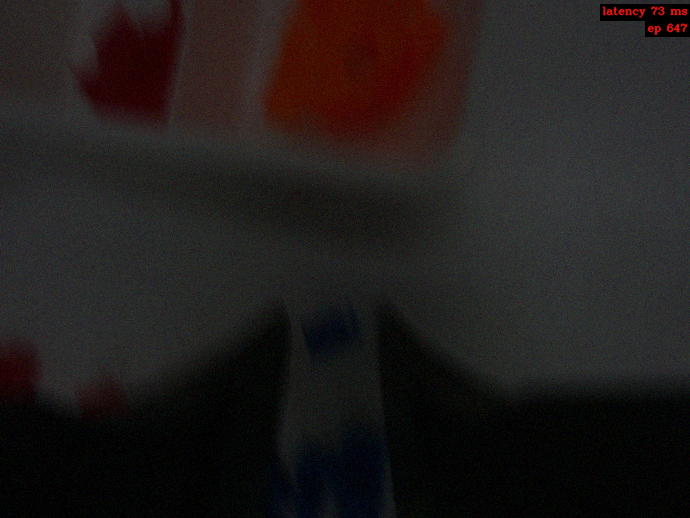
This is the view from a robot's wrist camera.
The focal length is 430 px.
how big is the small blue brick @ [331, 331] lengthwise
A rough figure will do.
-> 0.02 m
